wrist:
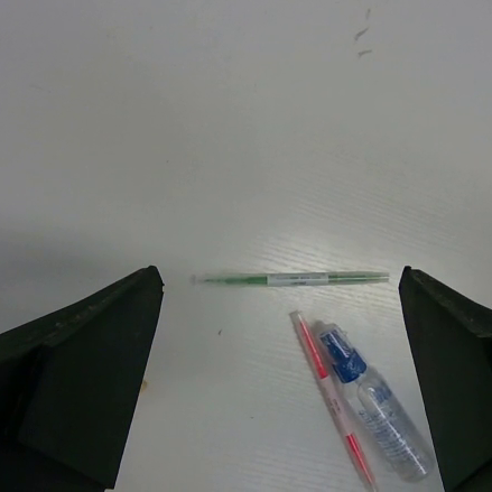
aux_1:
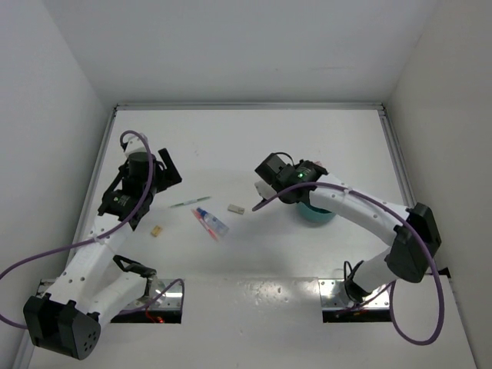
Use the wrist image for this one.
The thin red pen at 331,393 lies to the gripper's right.
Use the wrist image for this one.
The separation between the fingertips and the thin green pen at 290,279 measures 19.2 cm.
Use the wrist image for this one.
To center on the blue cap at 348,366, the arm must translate right.
